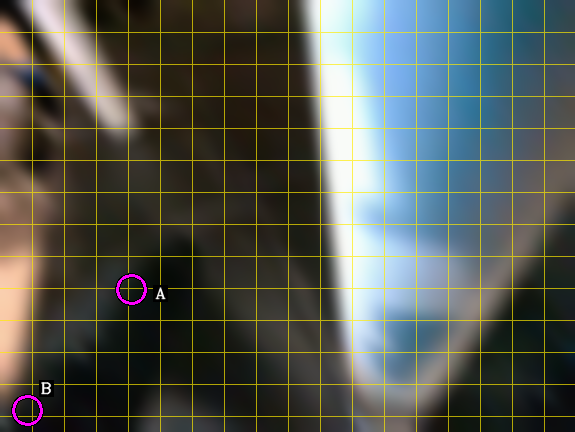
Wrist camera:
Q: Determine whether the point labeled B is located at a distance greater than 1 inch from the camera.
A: Yes
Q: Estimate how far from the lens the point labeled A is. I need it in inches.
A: 2.7 inches.
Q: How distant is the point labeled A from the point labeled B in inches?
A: That's roughly 1.0 inches.
